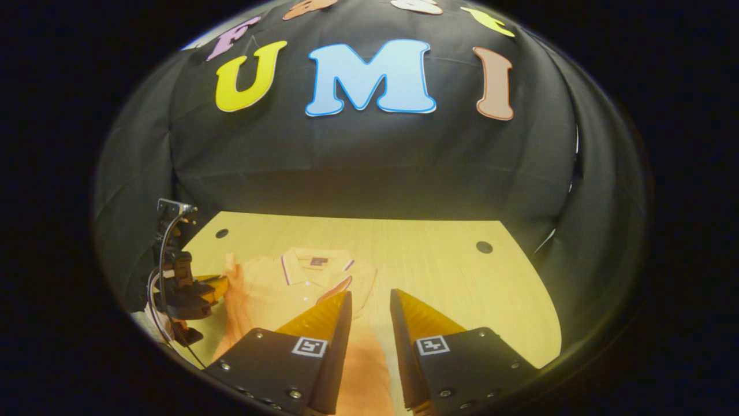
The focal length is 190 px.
**Could you tell me how far apart the spot at (319, 328) and the shirt at (277, 288) really are?
a: 673 mm b: 316 mm c: 149 mm**
b

**Tell me the distance from the viewpoint to the shirt at (277, 288).
a: 1246 mm b: 170 mm c: 331 mm d: 642 mm**
c

**How far away from the viewer does the spot at (250, 250) sit?
a: 437 mm b: 690 mm**
a

**What distance separates the spot at (319, 328) from the camera?
a: 46 mm b: 86 mm**
b

**Could you check if the spot at (391, 346) is closer to the camera than 500 mm?
a: Yes b: No**
a

**The spot at (388, 223) closer than 1000 mm to the lens?
a: Yes b: No**
a

